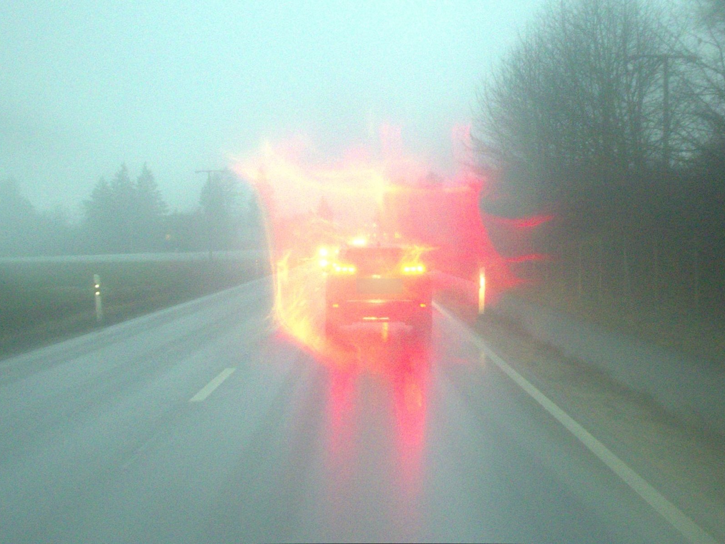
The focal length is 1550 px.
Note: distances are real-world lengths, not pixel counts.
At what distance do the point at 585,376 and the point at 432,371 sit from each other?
5.98 metres

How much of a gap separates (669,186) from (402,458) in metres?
20.6

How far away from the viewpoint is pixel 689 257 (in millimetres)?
37797

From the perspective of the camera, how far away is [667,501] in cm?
926

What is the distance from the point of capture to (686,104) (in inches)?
1141

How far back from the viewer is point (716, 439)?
12.9 m

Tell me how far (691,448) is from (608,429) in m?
1.56

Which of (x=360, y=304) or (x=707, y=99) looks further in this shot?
(x=707, y=99)

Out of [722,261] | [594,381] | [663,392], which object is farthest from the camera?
[722,261]

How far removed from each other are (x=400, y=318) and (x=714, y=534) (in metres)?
16.7

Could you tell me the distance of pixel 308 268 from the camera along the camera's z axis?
24.3m

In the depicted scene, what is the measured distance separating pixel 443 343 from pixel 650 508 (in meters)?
14.9

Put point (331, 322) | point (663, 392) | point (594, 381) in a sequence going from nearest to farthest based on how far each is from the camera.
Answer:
point (663, 392) < point (594, 381) < point (331, 322)

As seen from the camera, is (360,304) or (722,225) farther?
(722,225)

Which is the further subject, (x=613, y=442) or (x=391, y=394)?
(x=391, y=394)

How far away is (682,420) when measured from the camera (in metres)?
14.6

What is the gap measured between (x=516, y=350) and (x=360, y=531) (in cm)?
1483

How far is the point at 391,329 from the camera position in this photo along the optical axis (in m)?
24.5

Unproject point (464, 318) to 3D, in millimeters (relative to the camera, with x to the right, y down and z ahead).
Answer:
(1610, 717, 24440)

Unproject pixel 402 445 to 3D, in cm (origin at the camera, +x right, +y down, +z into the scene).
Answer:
(62, 269, 2419)

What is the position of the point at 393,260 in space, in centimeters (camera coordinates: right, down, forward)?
(49, -17, 2438)

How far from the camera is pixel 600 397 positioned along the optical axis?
1633 cm

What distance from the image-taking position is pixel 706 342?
2692cm
